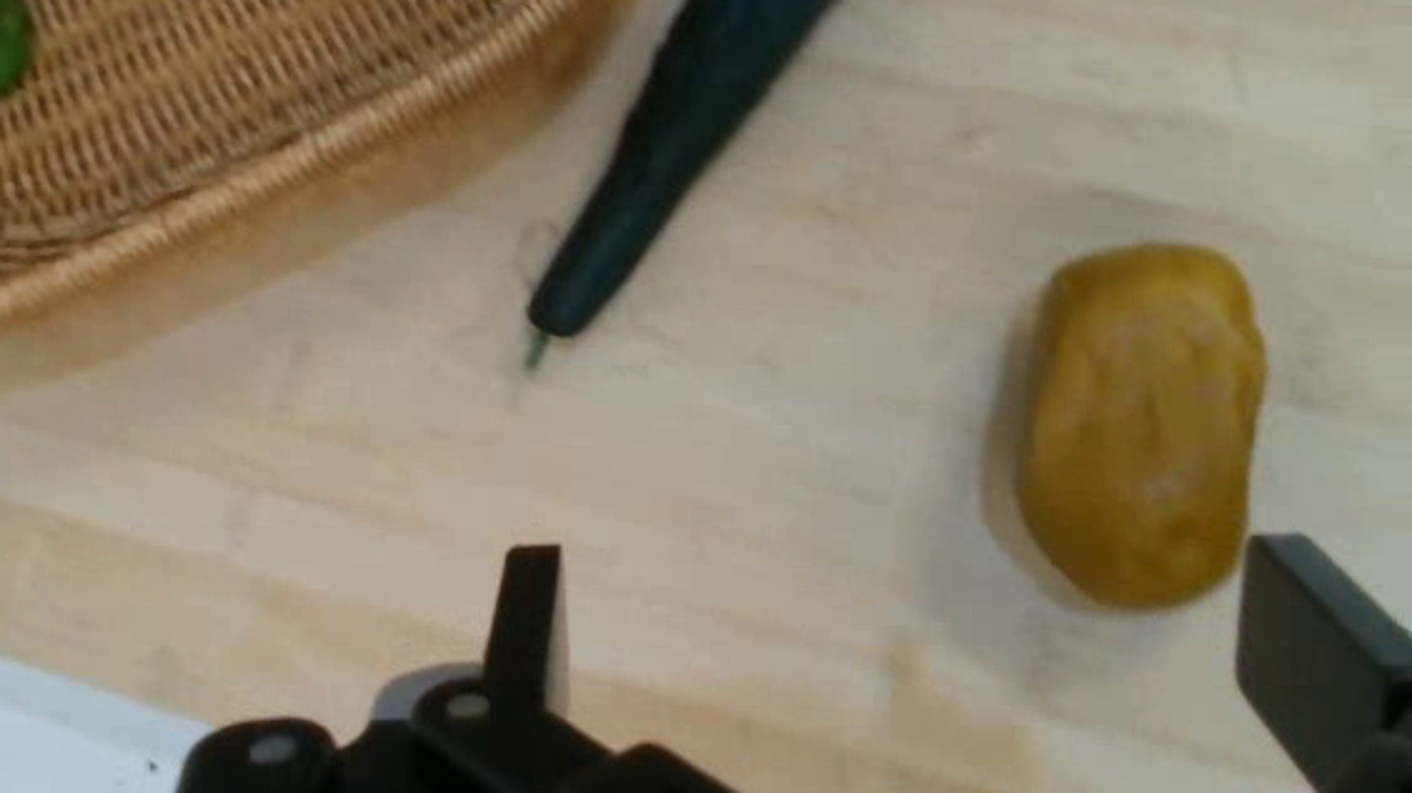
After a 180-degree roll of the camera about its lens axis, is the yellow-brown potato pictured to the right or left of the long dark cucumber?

Left

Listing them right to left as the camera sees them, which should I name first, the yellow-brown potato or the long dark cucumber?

The yellow-brown potato

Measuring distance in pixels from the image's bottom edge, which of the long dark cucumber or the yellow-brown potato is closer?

The yellow-brown potato

